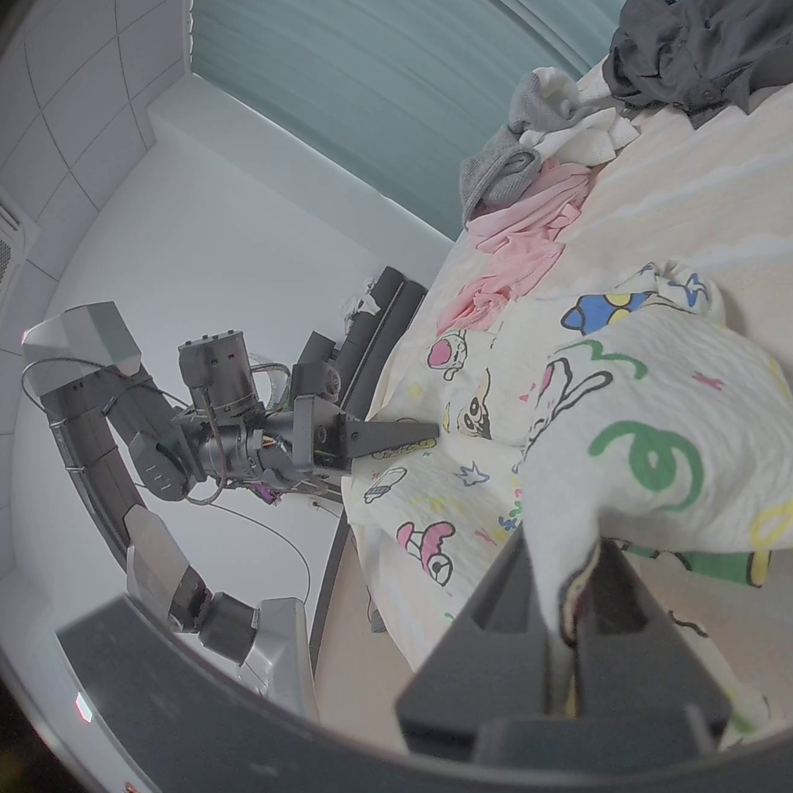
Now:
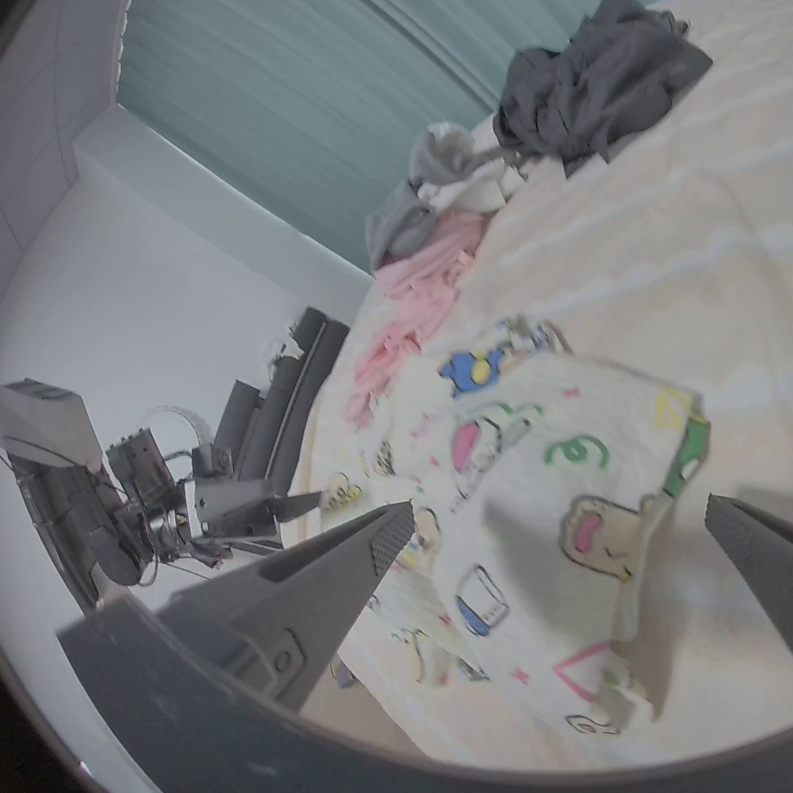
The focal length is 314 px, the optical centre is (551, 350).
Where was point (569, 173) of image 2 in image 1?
[697, 124]
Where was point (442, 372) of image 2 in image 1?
[564, 320]
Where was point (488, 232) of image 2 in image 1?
[596, 185]
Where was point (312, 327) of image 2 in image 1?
[390, 286]
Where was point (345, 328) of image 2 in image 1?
[423, 289]
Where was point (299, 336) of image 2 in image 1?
[377, 293]
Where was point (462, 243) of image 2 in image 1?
[566, 195]
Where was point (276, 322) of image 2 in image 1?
[356, 280]
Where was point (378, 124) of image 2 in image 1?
[465, 88]
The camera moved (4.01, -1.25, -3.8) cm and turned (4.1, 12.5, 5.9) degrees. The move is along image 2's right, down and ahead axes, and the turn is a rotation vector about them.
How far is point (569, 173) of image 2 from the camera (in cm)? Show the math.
In image 1: (697, 124)
Lens distortion: too large to triangulate
Depth by eye ≈ 31.4 cm
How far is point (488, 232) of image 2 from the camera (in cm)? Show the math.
In image 1: (596, 185)
Lens distortion: too large to triangulate
Depth by eye ≈ 38.6 cm
